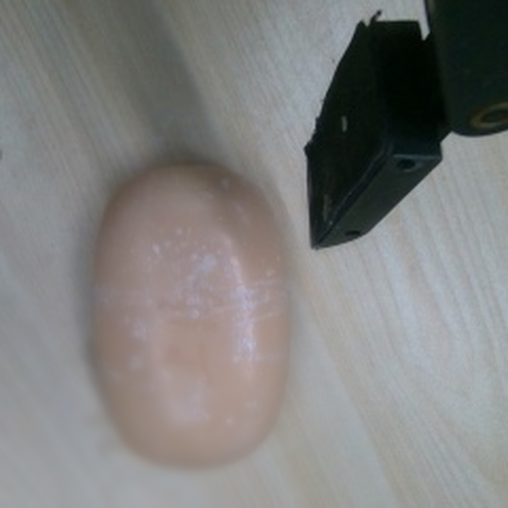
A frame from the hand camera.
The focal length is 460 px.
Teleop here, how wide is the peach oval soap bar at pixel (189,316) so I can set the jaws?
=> Around 2.2 inches across.
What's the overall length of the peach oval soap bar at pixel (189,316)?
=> Estimated 3.6 inches.
